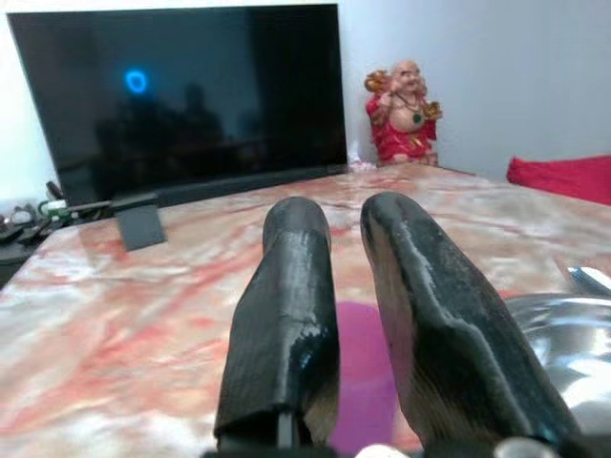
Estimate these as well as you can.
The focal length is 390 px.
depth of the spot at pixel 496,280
Approx. 41.2 cm
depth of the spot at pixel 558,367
Approx. 26.1 cm
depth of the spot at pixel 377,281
Approx. 9.0 cm
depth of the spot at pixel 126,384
Approx. 32.0 cm
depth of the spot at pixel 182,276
Approx. 50.6 cm
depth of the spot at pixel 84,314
Approx. 43.9 cm
